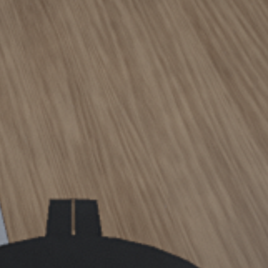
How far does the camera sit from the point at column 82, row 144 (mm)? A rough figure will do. Around 279 mm.
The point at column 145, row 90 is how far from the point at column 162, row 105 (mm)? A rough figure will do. Best guess: 21 mm.
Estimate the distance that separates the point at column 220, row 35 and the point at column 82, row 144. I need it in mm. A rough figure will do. Roughly 173 mm in a straight line.
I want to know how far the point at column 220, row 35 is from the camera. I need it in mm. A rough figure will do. Approximately 319 mm.
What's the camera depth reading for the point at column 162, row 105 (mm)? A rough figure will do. Depth: 296 mm.
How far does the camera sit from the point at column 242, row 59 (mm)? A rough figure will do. It's 314 mm away.
